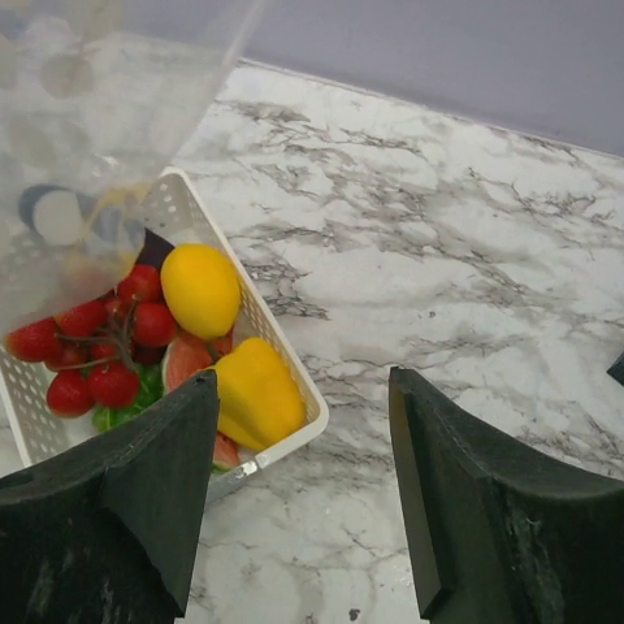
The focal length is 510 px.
<question>Would the round yellow fruit located at 200,285 be on the left or right hand side of a person looking over the camera's shoulder?</question>
<answer>Left</answer>
<question>In pixel coordinates where y counts downward from the top row, which of the round yellow fruit located at 200,285 or the yellow bell pepper located at 261,406 has the smaller y value?</question>
<answer>The round yellow fruit</answer>
<question>If you pan a magnifier downward starting at the photo's top edge, which of the round yellow fruit located at 200,285 or the yellow bell pepper located at 261,406 does it pass over first?</question>
<answer>The round yellow fruit</answer>
